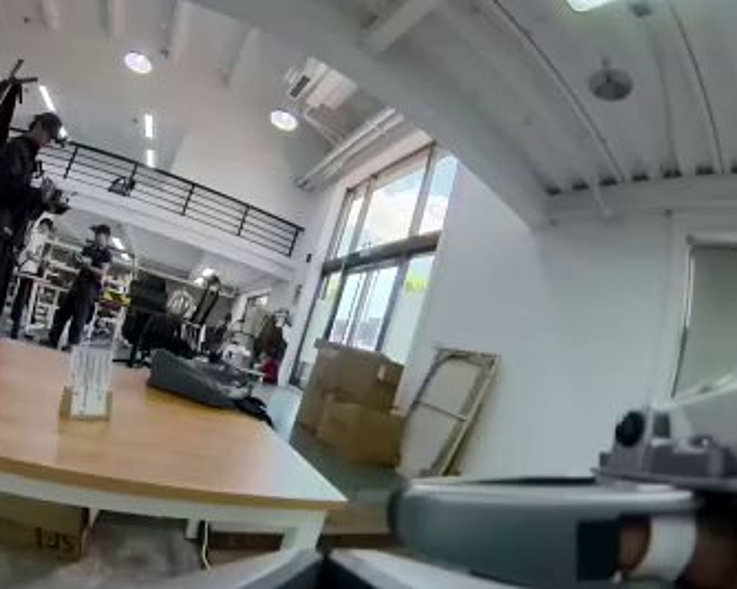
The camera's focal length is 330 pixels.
estimated depth of the spot at (407, 243) = 4.7 meters
the spot at (67, 223) camera distance = 5.1 meters
distance the spot at (510, 378) to the spot at (426, 380) = 0.8 meters
depth of the spot at (510, 378) = 2.5 meters
nearer of the spot at (371, 470) and the spot at (488, 294) = the spot at (371, 470)
true distance the spot at (407, 243) to the spot at (188, 407) = 4.1 meters
